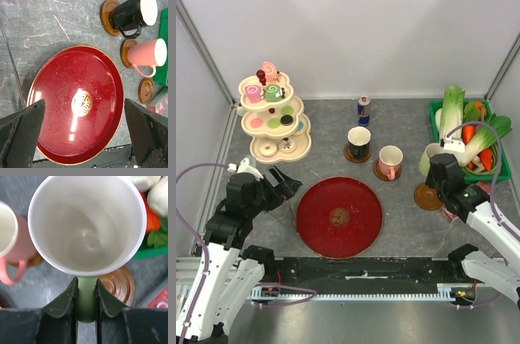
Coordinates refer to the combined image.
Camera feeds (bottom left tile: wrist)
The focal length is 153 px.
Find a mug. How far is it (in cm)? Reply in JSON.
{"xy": [87, 223], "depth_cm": 15.1}
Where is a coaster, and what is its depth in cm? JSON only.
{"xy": [120, 285], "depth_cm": 28.1}
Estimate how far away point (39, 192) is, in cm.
10.2
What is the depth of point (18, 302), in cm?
30.4
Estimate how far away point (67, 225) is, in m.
0.14
